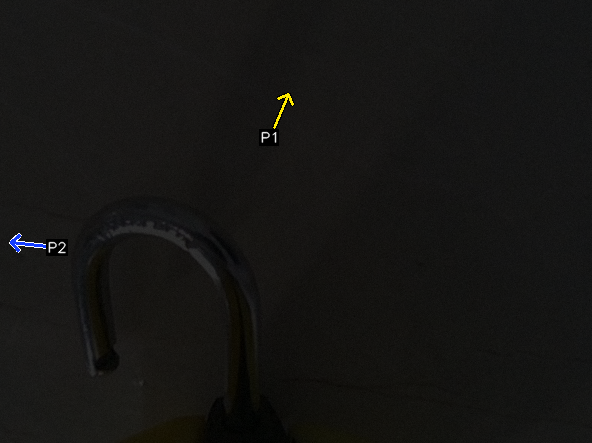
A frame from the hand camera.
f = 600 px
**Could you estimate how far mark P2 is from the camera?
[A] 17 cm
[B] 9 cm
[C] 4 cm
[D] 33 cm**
[B]

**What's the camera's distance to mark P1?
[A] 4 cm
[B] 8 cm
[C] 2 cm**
[B]

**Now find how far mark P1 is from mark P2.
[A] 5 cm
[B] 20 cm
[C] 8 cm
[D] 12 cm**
[A]

